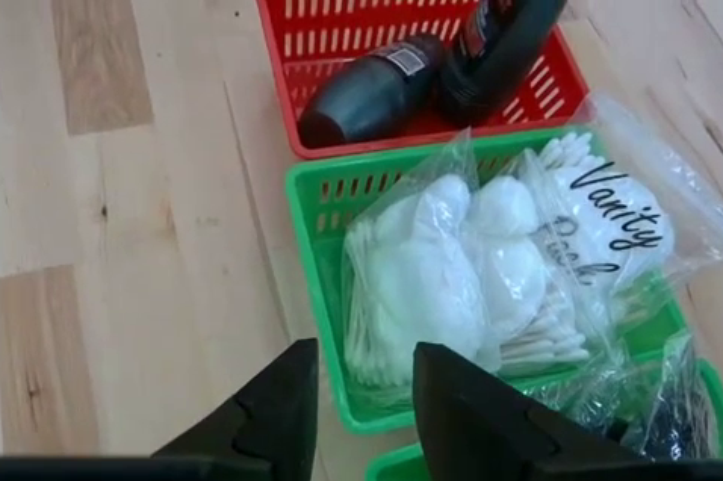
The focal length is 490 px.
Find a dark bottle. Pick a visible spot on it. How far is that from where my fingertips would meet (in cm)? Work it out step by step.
Where the fingertips would meet: pixel (366, 356), depth ≈ 10.9 cm
Dark bottle: pixel (502, 37), depth ≈ 23.0 cm
Forward = object depth - fingertip depth = 23.0 - 10.9 = 12.1 cm
Right of the fingertips ≈ 7.6 cm
Down from the fingertips ≈ -13.0 cm
Distance = √(forward² + right² + down²) = √(12.1² + 7.6² + (-13.0)²) = 19.3 cm
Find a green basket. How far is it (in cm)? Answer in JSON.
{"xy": [335, 186], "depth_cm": 22.2}
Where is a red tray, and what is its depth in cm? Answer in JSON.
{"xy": [324, 31], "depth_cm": 28.1}
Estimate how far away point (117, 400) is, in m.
0.22
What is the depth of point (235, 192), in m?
0.27
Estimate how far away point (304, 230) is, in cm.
19.9
